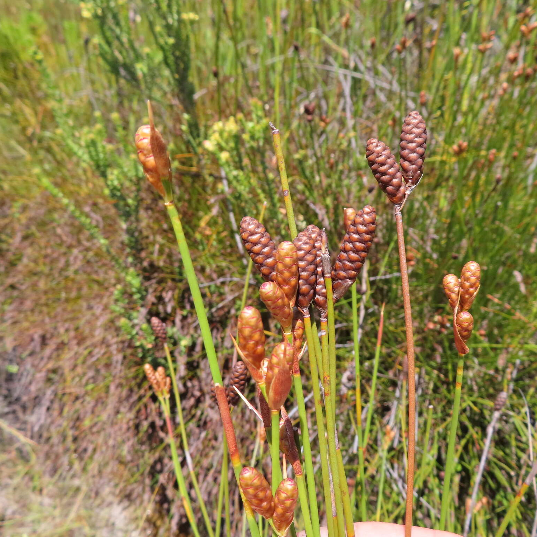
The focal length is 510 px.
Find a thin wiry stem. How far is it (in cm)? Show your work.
Position in the image: (451, 446)
Endpoints: (443, 528), (460, 355)
Apparent size = sqrt((460 - 443)^2 + (528 - 355)^2) = 174 px
True size ≈ 5.7 cm
Distance = focal length * true size / apparent size = 510 * 5.7 / 174 = 16.7 cm
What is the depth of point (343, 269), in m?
0.132
